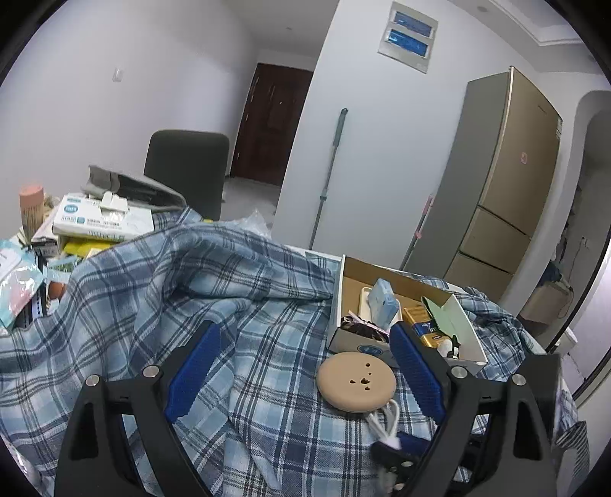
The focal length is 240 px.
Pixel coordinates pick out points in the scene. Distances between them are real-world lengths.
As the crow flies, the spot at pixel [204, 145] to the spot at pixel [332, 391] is 921 mm.
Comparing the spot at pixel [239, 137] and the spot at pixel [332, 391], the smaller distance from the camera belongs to the spot at pixel [332, 391].
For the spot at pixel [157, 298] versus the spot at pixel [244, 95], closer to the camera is the spot at pixel [157, 298].
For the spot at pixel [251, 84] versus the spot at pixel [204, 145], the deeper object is the spot at pixel [251, 84].
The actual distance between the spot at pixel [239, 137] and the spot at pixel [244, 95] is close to 762 mm.
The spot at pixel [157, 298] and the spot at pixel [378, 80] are 1464 mm apart.
